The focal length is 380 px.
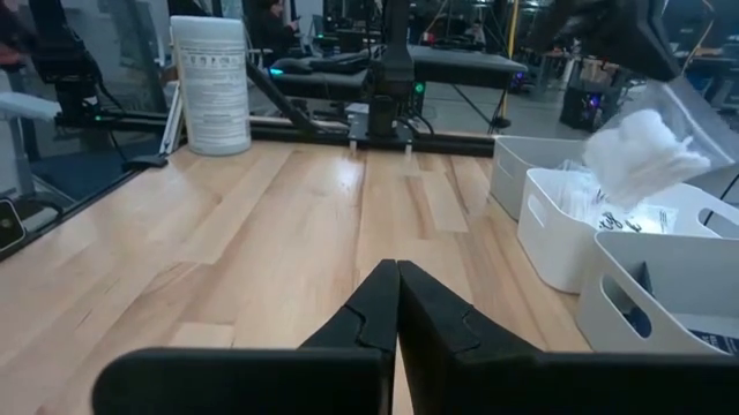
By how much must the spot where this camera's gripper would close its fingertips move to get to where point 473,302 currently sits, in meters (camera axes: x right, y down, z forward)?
(0.088, 0.066, 0.234)

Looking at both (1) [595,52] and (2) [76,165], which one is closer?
(1) [595,52]

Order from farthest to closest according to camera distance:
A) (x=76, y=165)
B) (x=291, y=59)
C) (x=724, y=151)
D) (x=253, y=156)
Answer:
(x=76, y=165) → (x=291, y=59) → (x=253, y=156) → (x=724, y=151)

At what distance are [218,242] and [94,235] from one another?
0.438 ft

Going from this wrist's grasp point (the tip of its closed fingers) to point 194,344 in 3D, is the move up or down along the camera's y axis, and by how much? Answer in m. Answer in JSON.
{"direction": "down", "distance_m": 0.082}

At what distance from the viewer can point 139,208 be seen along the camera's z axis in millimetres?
460

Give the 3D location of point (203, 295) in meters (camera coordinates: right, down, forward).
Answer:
(-0.142, 0.075, 0.327)

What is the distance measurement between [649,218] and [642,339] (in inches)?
7.77

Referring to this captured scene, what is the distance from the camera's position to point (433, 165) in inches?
26.41

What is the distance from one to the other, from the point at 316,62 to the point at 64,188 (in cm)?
88.1

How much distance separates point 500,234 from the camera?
1.513ft

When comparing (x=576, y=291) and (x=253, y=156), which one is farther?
(x=253, y=156)

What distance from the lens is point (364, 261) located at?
0.390m

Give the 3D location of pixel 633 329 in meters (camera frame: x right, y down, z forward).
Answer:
(0.184, 0.082, 0.255)

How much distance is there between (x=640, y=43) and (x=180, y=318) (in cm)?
45.2

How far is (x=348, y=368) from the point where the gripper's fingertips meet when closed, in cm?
7.6

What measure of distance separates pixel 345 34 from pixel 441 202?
3.783 metres

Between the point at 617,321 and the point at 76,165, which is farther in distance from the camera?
the point at 76,165

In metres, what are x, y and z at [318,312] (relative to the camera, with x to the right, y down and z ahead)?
(-0.041, 0.087, 0.317)

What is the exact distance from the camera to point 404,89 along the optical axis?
68.2cm

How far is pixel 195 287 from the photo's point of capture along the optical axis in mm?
335

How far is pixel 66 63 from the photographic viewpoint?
671 mm

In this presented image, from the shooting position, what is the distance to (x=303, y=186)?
0.554m

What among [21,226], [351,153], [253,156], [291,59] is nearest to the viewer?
[21,226]

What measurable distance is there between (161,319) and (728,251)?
47.5 centimetres

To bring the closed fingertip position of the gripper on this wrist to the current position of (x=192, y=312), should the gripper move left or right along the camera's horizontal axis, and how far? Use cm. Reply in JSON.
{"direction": "left", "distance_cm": 15.4}

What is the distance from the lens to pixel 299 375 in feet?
0.111
